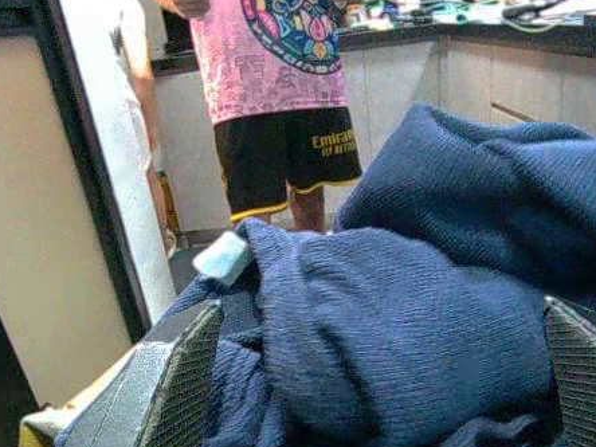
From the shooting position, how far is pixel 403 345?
10.3cm

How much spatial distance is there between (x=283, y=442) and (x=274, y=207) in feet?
3.480

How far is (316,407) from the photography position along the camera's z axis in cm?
9.6

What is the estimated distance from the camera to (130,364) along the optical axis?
0.084m

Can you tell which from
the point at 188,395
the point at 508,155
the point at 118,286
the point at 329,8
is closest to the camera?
the point at 188,395

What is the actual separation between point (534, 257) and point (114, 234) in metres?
0.920

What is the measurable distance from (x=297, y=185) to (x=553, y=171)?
1.127 m

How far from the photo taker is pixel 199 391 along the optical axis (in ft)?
0.305

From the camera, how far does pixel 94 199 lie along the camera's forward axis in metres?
0.934

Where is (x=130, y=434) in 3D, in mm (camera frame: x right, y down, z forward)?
(-22, 28, 71)

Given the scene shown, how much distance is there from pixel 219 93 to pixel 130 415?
110.9 cm

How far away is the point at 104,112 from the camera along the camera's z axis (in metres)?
0.962

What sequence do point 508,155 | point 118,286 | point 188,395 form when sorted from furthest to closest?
point 118,286
point 508,155
point 188,395

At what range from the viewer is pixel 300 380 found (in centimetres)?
9.8

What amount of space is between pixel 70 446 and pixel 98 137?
0.939 meters

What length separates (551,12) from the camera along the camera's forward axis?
4.193 feet

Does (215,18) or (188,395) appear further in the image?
(215,18)

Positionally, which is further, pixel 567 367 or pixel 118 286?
pixel 118 286

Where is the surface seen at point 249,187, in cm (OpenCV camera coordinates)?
(-10.0, -7.3, 112.9)

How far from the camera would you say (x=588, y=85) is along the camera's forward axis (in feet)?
3.420

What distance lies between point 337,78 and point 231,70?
23.3 cm

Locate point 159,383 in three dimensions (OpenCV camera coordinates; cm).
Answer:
(-2.0, 2.4, 8.0)
